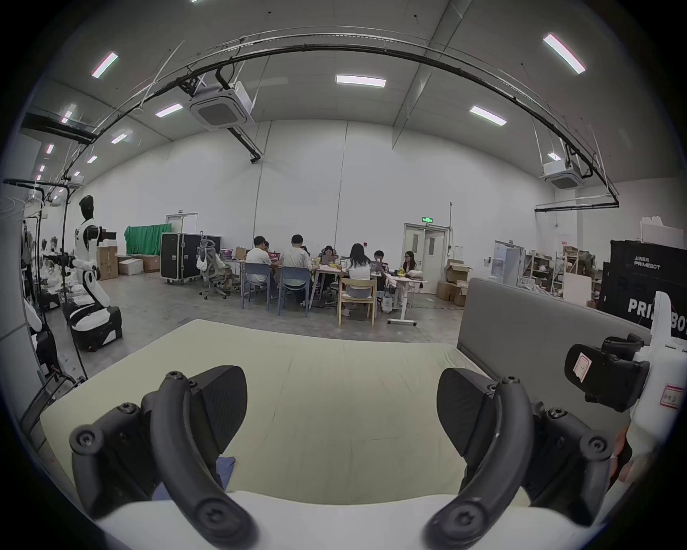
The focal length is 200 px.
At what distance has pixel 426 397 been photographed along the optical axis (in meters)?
0.76

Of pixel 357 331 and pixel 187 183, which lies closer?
pixel 357 331

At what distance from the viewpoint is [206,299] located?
3.40 meters

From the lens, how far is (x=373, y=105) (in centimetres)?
454.2

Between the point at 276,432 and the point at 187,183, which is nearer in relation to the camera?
the point at 276,432

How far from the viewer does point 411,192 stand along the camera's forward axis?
19.329 feet

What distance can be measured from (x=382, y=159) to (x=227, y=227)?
545.5 centimetres

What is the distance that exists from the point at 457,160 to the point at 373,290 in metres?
6.22

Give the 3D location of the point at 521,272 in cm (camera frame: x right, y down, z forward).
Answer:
(770.3, -16.3, 663.3)

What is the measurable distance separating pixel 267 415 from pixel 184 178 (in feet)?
27.83

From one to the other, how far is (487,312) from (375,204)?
5.45m

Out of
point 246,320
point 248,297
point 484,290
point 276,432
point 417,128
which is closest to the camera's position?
point 276,432

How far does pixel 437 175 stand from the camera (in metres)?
5.83

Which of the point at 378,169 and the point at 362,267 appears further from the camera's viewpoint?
the point at 378,169

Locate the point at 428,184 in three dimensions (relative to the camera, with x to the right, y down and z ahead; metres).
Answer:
(2.778, -2.994, 5.868)

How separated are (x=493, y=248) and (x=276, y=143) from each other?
8.49 metres

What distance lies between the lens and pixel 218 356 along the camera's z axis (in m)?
0.91

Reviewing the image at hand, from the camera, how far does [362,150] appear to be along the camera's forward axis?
5677mm

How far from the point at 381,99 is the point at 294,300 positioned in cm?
582.6

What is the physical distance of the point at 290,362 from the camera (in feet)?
3.27

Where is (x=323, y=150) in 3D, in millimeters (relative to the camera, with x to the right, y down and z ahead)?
(-640, -3952, 5635)

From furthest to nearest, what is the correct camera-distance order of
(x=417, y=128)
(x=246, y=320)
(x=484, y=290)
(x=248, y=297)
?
(x=417, y=128) > (x=248, y=297) > (x=246, y=320) > (x=484, y=290)

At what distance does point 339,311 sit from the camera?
3138mm
